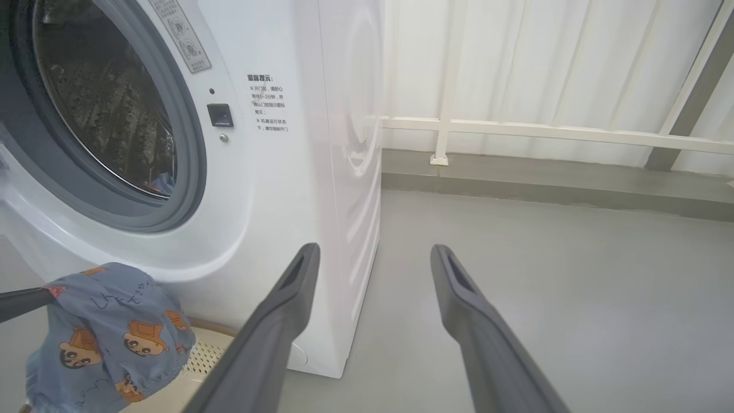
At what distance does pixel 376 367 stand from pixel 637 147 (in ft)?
4.662

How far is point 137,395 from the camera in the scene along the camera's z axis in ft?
1.116

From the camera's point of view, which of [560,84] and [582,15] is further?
[560,84]

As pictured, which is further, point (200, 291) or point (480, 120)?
point (480, 120)

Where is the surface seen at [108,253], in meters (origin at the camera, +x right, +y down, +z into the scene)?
(-0.420, 0.040, 0.448)

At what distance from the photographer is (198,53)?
0.249 m

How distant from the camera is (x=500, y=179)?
1.094m

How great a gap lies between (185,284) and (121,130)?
0.345 m

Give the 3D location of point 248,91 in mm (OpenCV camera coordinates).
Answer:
(-101, -118, 241)

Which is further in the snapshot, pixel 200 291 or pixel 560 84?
pixel 560 84

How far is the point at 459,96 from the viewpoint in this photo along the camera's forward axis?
1.101 m

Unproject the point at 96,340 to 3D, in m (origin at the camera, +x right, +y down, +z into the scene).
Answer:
(-0.304, 0.125, 0.305)

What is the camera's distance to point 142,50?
0.252 m

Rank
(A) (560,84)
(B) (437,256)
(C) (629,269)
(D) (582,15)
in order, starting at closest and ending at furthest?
(B) (437,256), (C) (629,269), (D) (582,15), (A) (560,84)

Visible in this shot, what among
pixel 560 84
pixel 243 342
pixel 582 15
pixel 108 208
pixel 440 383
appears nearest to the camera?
pixel 243 342

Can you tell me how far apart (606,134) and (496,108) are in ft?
1.371

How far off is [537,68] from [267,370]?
1286 mm

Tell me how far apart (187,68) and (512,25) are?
110.2cm

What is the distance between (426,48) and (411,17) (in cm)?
11.4

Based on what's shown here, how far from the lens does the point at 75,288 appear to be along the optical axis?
0.285 m

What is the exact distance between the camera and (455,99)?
3.657 feet

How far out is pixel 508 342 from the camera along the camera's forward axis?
0.222ft

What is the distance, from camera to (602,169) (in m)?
1.164
